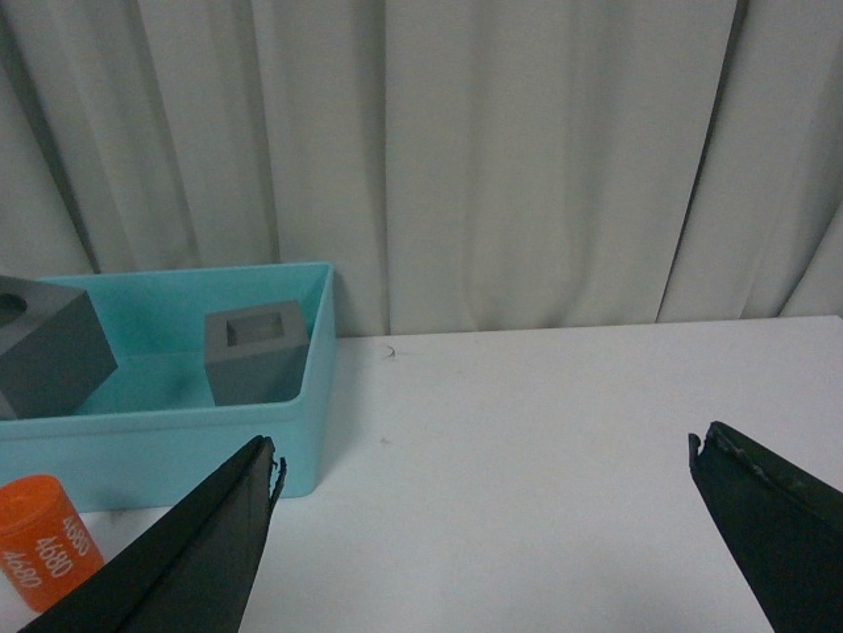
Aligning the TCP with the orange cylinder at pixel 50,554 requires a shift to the left.
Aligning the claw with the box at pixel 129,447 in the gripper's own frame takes 215 mm left and 190 mm down.
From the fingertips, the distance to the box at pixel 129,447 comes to 347 mm.
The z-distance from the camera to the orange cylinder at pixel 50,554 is 317 mm.
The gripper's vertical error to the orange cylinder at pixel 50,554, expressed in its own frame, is 211 mm down.
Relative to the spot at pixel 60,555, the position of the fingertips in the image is higher.
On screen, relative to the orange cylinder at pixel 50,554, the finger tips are higher.
